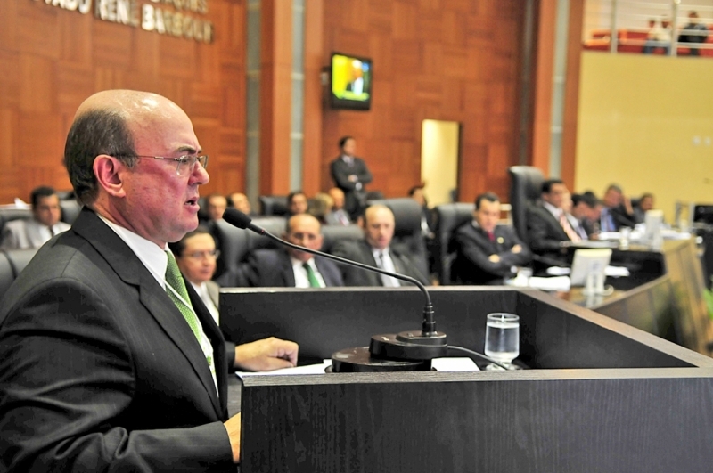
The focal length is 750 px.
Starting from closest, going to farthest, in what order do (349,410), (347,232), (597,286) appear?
1. (349,410)
2. (597,286)
3. (347,232)

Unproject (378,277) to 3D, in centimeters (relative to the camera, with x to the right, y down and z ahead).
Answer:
(13, 23, 427)

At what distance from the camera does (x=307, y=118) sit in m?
8.59

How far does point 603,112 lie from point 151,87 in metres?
7.09

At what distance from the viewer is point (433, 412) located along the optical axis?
906 millimetres

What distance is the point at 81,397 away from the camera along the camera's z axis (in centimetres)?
94

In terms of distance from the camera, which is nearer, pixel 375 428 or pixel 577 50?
pixel 375 428

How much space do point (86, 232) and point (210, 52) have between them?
7.39 m

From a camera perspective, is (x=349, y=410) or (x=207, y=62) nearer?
(x=349, y=410)

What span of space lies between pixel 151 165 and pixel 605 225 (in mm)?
8312

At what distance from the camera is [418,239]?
5.05m

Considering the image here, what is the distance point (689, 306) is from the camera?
464 cm

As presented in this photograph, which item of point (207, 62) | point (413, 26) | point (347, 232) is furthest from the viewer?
point (413, 26)

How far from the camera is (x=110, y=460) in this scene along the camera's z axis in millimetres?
913

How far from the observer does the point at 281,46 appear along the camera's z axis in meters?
8.25

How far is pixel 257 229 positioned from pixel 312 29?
7.62 metres

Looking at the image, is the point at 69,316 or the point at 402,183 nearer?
the point at 69,316

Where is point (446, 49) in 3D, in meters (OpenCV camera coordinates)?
(1.27, -2.63, 10.48)

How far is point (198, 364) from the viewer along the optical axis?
111 centimetres

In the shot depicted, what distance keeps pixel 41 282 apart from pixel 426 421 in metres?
0.53

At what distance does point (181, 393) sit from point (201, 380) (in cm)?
5

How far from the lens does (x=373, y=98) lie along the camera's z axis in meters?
9.84

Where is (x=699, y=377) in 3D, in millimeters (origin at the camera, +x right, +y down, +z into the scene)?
(437, 180, 951)
